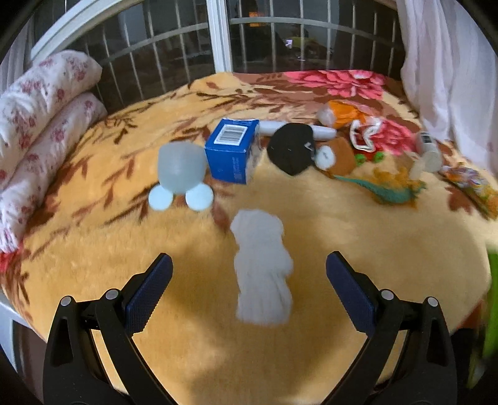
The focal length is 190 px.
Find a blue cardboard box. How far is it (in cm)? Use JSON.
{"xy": [233, 151], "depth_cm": 19.5}
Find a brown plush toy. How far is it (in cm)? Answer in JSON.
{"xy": [338, 155], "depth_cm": 21.5}
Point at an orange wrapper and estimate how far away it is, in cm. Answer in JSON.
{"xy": [345, 113], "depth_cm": 24.0}
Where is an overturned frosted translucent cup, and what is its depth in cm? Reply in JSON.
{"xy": [180, 166], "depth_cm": 19.5}
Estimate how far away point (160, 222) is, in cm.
18.4
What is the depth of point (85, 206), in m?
0.220
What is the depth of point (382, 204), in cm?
18.1
